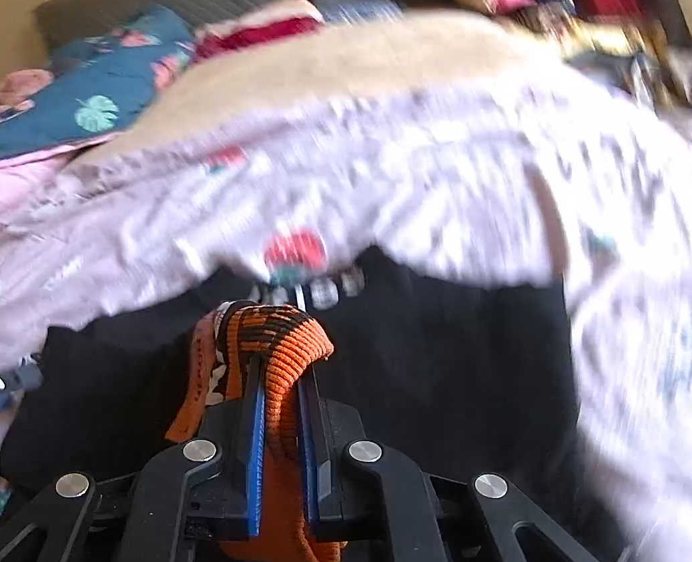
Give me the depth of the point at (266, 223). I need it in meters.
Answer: 0.414
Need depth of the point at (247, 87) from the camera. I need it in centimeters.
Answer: 90.0
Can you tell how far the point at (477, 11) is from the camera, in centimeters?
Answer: 126.7
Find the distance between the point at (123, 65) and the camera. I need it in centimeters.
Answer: 89.1
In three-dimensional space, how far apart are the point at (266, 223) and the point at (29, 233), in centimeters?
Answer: 41.1
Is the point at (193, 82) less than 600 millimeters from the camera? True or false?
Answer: false
